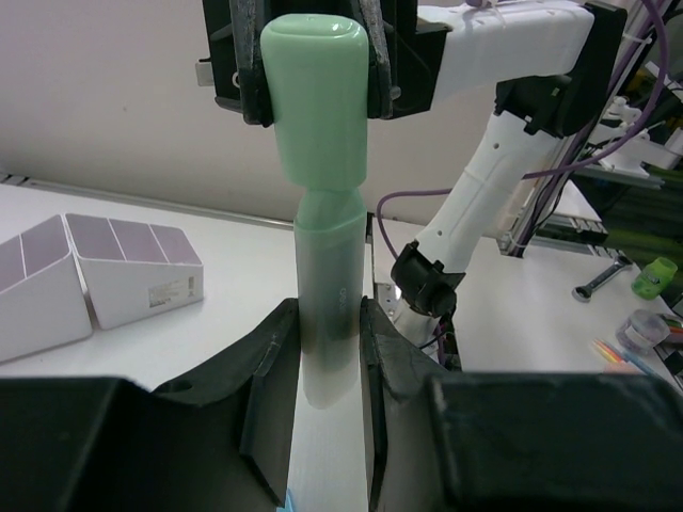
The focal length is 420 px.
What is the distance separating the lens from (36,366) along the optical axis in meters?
0.496

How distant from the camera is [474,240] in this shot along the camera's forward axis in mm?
503

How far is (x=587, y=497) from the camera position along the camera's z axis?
0.093 feet

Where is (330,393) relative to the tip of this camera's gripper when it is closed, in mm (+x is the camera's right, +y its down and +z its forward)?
(1, 31, 0)

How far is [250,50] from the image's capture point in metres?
0.092

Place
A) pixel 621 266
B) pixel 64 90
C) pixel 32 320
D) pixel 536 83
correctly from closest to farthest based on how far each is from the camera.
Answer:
pixel 536 83 < pixel 32 320 < pixel 64 90 < pixel 621 266

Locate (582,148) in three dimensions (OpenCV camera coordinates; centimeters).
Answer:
(39.2, -18.5, 68.2)

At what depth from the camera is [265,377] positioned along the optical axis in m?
0.085

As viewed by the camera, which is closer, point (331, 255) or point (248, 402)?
point (248, 402)

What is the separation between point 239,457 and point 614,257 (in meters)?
1.067

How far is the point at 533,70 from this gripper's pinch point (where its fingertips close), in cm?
32.2

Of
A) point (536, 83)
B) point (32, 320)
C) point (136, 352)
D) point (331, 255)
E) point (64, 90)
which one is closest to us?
point (331, 255)

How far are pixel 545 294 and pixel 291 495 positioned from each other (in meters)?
0.586

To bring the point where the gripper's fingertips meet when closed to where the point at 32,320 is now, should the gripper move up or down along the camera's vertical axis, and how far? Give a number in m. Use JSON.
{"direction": "down", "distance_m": 0.052}

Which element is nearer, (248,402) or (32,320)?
(248,402)

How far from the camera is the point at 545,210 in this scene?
0.793 m

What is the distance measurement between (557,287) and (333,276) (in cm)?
80.7

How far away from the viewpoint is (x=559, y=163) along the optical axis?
2.276ft

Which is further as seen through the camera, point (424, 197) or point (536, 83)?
point (424, 197)

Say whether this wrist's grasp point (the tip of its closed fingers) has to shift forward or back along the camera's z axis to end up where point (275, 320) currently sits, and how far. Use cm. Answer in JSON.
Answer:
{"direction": "back", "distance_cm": 2.9}

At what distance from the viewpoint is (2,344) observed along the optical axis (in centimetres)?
47.4

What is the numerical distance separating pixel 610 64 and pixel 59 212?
813 millimetres

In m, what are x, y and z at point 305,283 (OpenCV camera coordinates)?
(-0.012, 0.007, 0.125)

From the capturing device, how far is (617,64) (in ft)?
1.940

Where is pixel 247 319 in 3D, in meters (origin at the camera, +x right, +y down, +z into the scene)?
(-0.143, 0.086, 0.611)

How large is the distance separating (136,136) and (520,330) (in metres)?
0.770

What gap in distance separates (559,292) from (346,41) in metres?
0.831
